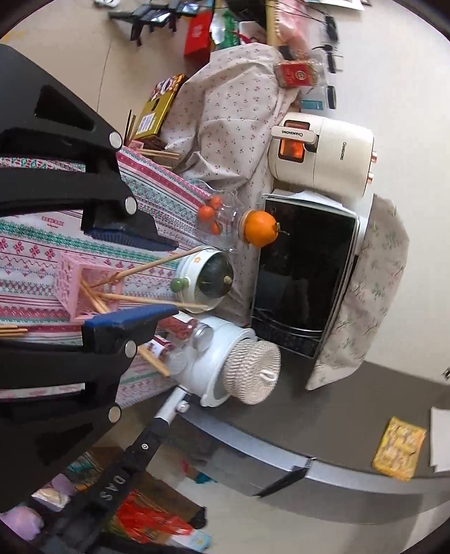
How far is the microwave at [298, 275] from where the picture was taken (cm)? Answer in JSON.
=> {"result_cm": 58.0}
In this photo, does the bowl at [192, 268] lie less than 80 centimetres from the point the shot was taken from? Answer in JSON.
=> {"result": true}
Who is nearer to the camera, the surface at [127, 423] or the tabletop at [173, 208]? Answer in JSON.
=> {"result": "tabletop at [173, 208]"}
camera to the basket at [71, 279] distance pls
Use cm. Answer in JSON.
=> {"result_cm": 23.7}
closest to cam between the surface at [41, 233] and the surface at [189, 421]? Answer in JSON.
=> {"result": "surface at [41, 233]"}
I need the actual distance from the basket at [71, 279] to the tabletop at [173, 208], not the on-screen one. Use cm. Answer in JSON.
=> {"result_cm": 28.4}
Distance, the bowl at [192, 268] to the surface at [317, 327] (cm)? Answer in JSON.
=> {"result_cm": 39.2}
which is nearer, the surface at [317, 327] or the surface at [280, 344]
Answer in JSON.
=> {"result": "surface at [317, 327]"}
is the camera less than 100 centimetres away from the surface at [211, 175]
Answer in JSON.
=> {"result": true}
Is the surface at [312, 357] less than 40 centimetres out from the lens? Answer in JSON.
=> {"result": false}
